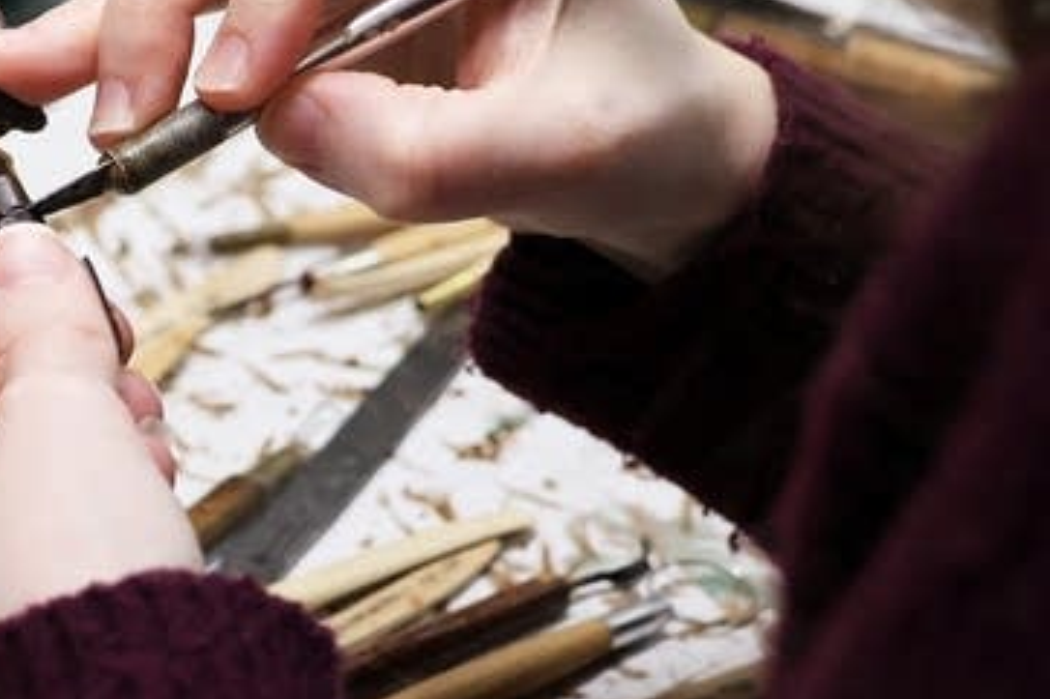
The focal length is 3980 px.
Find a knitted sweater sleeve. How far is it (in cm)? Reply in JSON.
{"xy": [714, 311], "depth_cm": 71.8}
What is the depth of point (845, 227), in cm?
71.1
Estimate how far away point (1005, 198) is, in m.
0.471
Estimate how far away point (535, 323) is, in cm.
73.2
